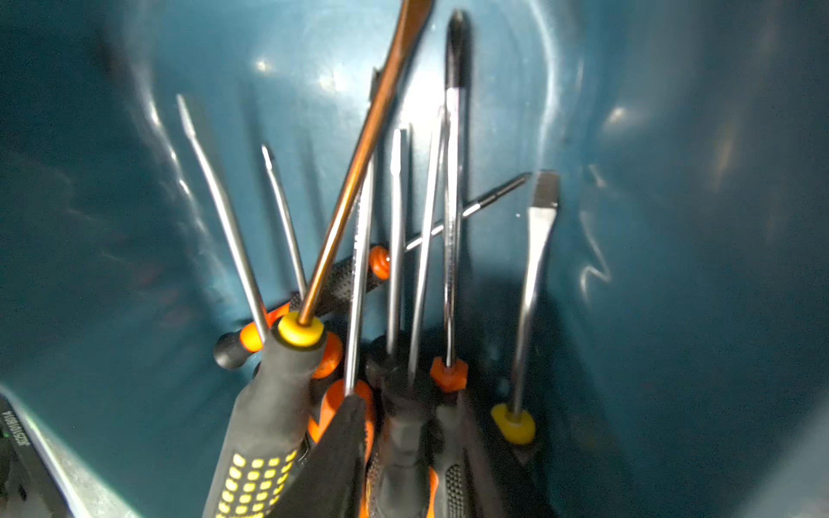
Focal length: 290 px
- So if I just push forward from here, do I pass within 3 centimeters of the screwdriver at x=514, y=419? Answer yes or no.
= no
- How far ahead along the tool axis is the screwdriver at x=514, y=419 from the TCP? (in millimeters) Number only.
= 9
